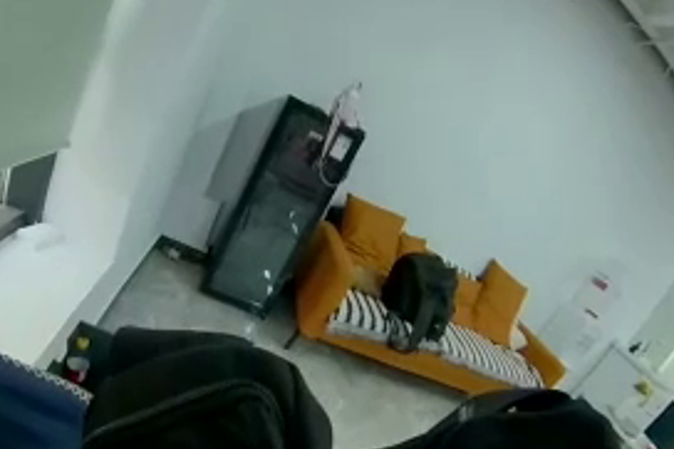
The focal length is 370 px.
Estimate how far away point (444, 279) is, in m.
1.625
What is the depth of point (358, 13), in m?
1.552
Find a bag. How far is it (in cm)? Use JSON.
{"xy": [420, 286], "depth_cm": 161.0}
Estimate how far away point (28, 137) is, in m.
0.637
